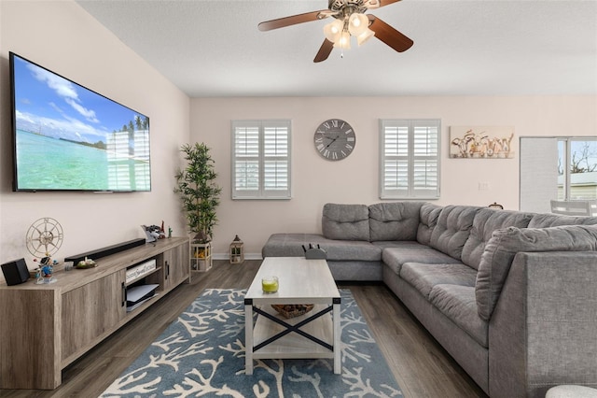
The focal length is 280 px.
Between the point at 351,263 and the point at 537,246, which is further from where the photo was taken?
the point at 351,263

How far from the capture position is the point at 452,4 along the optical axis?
7.78 ft

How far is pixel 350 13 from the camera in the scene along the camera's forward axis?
1832 mm

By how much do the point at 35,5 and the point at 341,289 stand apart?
3.63 meters

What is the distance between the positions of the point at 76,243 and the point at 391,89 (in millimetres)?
4320

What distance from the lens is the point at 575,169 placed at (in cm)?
460

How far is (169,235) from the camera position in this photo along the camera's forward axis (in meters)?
3.39

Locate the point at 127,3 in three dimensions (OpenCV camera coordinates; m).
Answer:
(-1.44, -1.64, 2.35)

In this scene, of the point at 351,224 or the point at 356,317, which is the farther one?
the point at 351,224

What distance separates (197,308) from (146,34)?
2755 mm

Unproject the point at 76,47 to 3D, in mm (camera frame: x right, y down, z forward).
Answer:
(-1848, -1259, 2324)

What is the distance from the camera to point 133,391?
63.2 inches

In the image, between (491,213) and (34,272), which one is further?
(491,213)

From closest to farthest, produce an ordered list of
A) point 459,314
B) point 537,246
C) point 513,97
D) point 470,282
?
point 537,246
point 459,314
point 470,282
point 513,97

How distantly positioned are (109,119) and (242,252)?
2592 mm

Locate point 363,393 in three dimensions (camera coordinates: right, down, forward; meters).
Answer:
(0.37, 1.10, 1.59)

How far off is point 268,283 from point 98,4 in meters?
2.70

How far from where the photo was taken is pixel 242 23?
2.61m

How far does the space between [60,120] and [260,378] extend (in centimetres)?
225

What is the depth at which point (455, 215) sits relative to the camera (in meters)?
3.01

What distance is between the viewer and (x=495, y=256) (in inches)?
57.3

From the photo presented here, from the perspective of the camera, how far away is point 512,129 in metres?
4.57

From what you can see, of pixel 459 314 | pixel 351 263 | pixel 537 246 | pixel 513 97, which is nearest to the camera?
pixel 537 246
